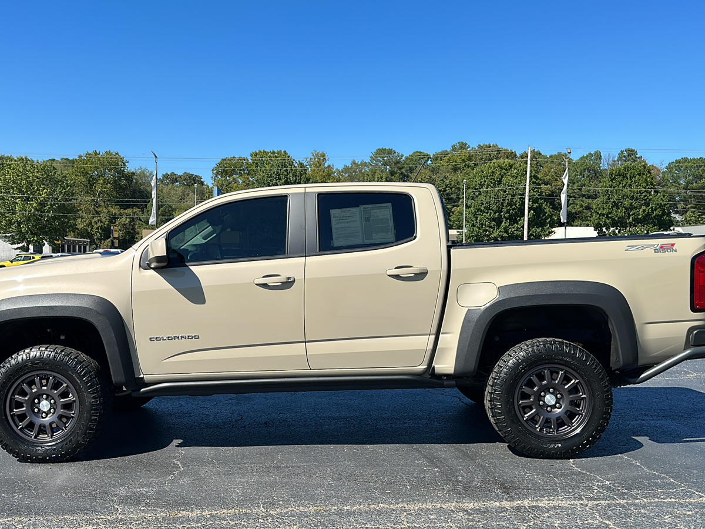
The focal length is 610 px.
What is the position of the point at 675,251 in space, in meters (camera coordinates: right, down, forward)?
(2.25, -0.09, 4.34)

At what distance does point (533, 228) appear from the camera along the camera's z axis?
65299mm

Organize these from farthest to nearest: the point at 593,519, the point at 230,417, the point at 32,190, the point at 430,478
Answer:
the point at 32,190
the point at 230,417
the point at 430,478
the point at 593,519

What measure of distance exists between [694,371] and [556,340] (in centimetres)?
425

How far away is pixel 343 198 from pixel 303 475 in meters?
1.97

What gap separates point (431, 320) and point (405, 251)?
521 mm

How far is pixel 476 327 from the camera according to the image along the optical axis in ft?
14.1

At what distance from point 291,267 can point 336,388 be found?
36.9 inches

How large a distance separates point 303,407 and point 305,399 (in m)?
0.27

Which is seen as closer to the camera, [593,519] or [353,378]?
[593,519]

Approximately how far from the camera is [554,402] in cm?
438

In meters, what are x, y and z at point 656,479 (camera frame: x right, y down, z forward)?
(1.96, 1.39, 4.01)

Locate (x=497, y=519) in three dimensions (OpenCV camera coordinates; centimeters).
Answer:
(79, 140, 337)

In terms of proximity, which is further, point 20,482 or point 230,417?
point 230,417

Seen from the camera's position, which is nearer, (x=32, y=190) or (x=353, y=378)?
(x=353, y=378)

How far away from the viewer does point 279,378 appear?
14.1 ft

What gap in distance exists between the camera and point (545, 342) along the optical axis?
4.40 m

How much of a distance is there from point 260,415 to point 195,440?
87 cm

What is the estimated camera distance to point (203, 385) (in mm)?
4255

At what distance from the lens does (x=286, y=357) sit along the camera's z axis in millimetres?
4298

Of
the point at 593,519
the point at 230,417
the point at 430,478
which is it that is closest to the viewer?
the point at 593,519

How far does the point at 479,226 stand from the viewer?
70056mm

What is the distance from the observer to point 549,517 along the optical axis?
340 centimetres
